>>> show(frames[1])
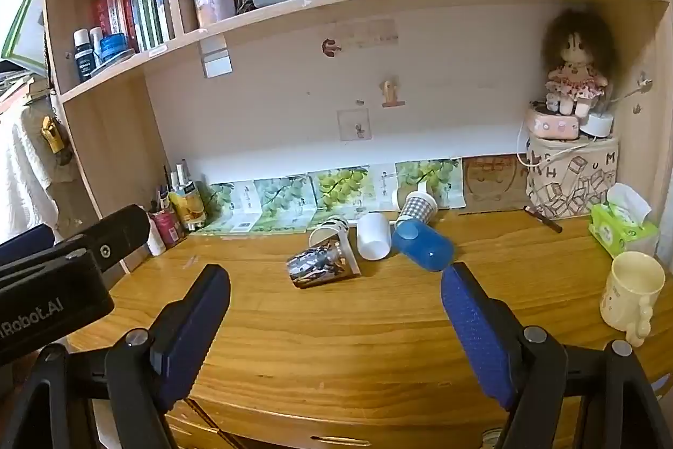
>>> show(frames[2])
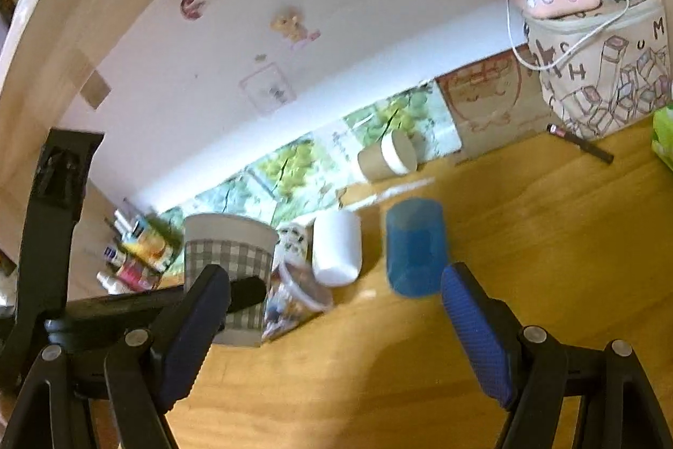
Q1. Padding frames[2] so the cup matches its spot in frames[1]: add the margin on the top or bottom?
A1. top

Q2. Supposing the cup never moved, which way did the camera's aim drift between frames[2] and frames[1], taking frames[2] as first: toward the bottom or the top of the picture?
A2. the top

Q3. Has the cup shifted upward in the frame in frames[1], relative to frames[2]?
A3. no

